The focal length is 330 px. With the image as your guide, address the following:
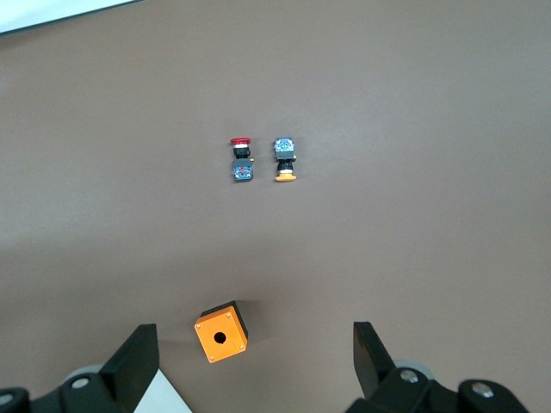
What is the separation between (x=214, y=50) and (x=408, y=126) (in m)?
0.40

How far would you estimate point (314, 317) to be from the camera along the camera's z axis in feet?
2.17

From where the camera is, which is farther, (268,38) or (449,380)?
(449,380)

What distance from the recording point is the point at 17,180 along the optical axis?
25.32 inches

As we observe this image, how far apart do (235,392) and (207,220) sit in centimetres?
35.6

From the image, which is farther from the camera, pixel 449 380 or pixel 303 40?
pixel 449 380

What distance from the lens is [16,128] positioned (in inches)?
25.05

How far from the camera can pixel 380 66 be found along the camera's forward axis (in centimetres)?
62.6

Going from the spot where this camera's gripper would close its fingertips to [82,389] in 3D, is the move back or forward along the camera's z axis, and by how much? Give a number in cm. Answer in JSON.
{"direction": "back", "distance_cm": 6.3}

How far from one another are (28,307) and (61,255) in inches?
5.07

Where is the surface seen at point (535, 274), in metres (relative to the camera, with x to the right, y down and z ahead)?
(0.512, 0.133, 0.653)

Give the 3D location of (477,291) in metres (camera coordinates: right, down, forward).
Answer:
(0.397, 0.166, 0.657)

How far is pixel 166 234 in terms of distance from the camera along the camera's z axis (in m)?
0.65

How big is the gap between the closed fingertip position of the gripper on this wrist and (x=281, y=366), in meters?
0.57

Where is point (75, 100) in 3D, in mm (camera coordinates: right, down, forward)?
(-388, -206, 633)

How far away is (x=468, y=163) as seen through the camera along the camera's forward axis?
0.64 meters

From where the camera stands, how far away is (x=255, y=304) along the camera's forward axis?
66.0 cm

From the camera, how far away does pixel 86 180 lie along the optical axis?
643mm

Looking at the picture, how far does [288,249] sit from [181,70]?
1.309ft

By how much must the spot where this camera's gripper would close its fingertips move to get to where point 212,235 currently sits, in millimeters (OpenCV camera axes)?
(-117, -6, 487)

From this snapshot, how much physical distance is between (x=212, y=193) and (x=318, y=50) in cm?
33.7

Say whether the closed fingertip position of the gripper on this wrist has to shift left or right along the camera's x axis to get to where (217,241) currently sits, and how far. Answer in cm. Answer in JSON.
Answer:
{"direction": "left", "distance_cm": 10.7}

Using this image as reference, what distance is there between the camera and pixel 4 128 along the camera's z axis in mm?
636

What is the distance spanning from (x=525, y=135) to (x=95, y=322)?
36.17 inches
